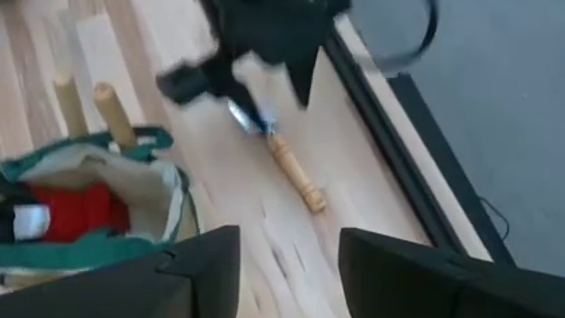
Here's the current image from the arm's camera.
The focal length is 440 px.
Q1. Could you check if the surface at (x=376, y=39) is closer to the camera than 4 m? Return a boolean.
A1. True

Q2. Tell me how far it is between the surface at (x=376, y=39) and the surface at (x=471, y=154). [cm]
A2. Around 50 cm

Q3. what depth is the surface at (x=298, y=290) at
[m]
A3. Around 0.43 m

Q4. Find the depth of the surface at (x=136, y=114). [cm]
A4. Around 50 cm

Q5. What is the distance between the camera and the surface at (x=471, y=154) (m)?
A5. Around 1.40 m

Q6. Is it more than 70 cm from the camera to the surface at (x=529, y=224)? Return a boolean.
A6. True

